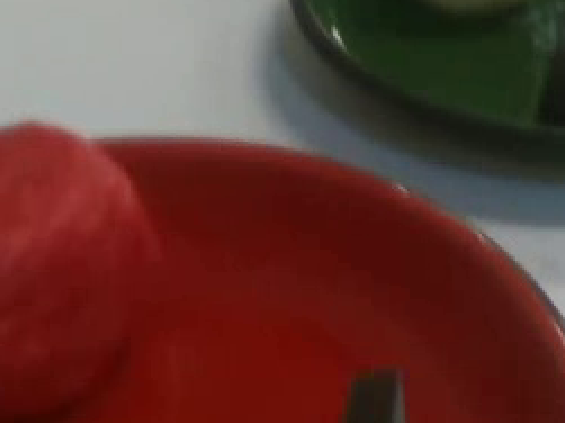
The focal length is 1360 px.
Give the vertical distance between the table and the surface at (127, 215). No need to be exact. 5 cm
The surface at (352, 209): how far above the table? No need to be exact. 3 cm
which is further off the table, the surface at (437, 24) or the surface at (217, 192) the surface at (217, 192)
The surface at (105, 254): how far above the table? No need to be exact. 5 cm
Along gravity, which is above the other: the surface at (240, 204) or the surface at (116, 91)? the surface at (240, 204)
